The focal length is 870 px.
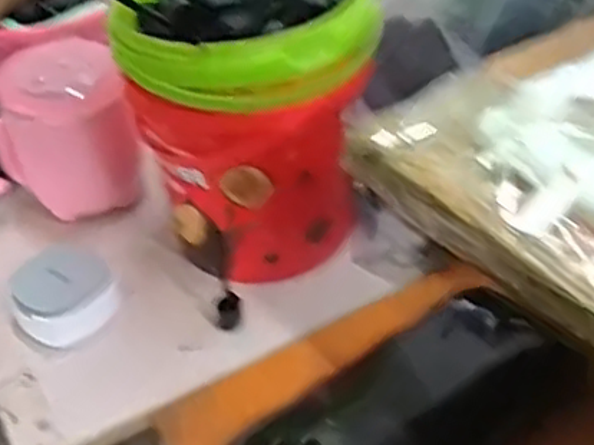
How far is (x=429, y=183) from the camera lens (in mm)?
332

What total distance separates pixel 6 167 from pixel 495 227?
0.336 metres

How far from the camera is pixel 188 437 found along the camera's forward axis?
40.6 cm

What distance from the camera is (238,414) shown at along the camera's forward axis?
0.413 metres

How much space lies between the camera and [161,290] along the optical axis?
0.498 metres

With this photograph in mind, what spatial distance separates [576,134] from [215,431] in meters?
0.211

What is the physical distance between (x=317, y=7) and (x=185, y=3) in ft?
0.214

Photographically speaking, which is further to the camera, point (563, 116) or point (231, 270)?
point (231, 270)

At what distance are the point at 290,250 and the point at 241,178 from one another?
0.054m

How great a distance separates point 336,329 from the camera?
45.4cm

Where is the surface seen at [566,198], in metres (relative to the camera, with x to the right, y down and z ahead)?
(0.091, -0.008, 0.298)

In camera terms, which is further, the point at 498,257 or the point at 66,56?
the point at 66,56

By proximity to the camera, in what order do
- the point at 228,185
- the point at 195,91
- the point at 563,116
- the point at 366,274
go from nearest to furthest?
the point at 563,116 → the point at 195,91 → the point at 228,185 → the point at 366,274

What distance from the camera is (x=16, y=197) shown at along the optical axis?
0.565 metres

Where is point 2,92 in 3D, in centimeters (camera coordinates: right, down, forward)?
(-17.5, -7.7, 50.9)

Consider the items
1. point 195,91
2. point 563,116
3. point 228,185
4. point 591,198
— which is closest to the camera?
point 591,198

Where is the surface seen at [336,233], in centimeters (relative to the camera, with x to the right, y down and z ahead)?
(2.2, 0.6, 48.9)

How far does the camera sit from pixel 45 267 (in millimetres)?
476

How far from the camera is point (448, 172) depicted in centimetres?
32.9

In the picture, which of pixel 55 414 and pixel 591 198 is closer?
pixel 591 198

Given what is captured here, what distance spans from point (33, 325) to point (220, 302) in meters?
0.099

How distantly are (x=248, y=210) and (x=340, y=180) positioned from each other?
5.2 centimetres

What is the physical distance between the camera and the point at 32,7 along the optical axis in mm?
638
